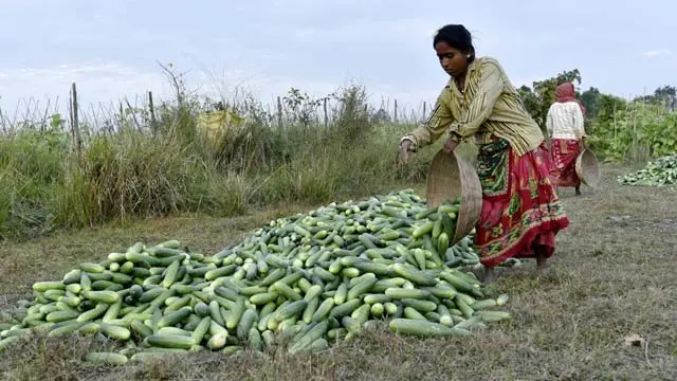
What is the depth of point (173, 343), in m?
3.496
